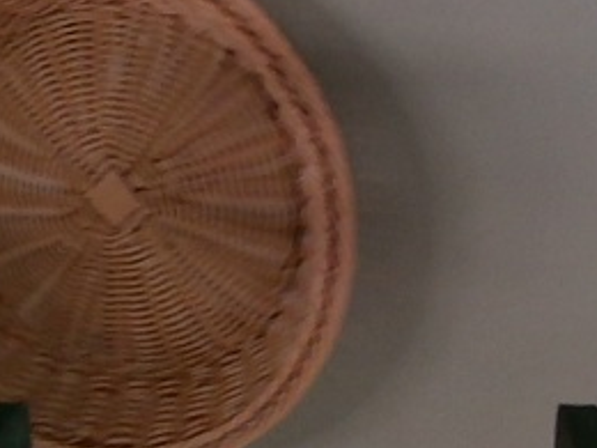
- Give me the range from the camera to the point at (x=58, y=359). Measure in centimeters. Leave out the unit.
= 55
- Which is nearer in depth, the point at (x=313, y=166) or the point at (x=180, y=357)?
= point at (x=313, y=166)
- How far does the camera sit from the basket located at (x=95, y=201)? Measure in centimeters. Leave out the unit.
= 52
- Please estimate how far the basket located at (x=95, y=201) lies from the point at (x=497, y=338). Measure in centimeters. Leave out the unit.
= 24
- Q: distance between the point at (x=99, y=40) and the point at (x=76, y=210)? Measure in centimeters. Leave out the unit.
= 10
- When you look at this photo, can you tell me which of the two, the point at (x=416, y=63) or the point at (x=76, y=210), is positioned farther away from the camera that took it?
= point at (x=76, y=210)
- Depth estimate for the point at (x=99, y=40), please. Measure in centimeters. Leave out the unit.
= 49
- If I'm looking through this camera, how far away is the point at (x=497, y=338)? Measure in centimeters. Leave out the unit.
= 48
